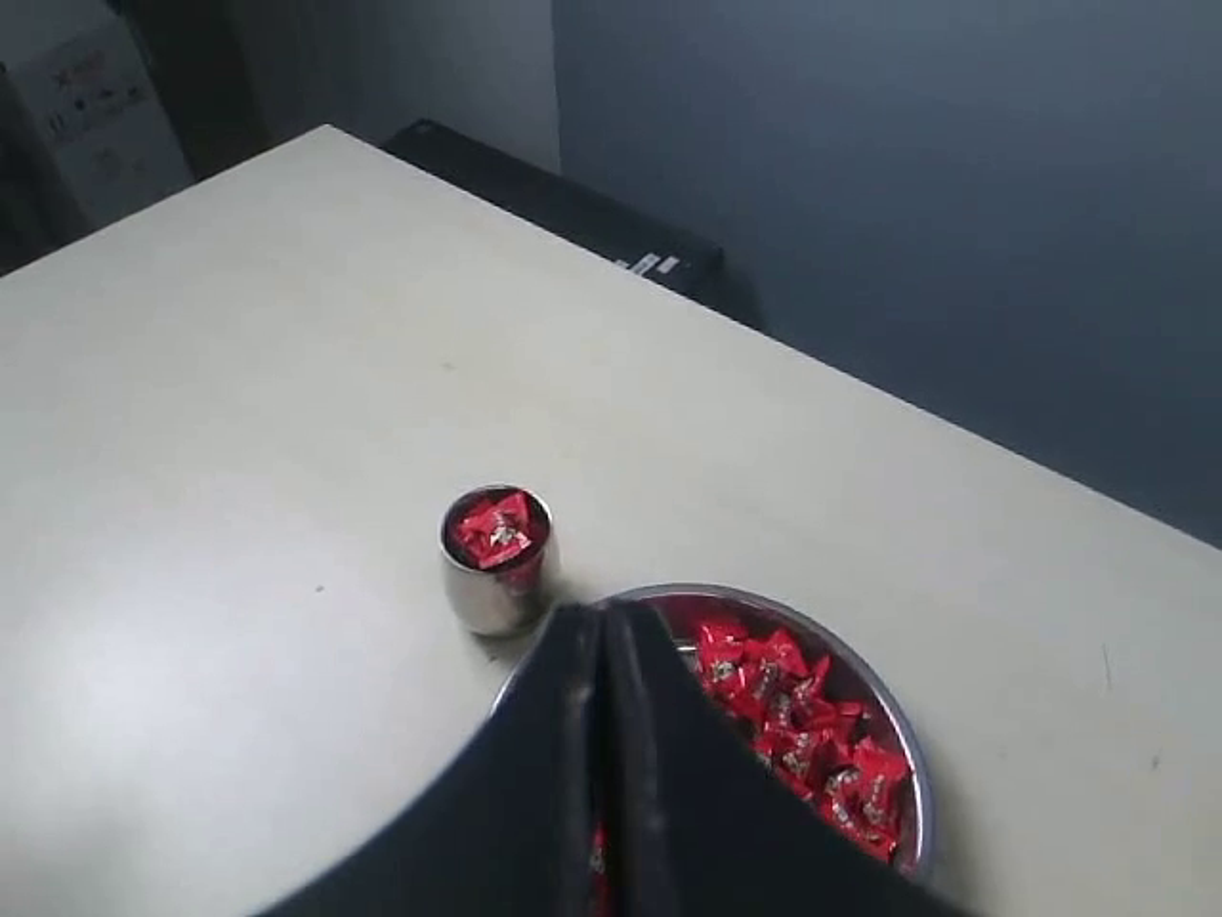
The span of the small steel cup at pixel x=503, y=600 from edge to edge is 66mm.
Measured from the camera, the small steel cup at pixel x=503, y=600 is 540mm away.
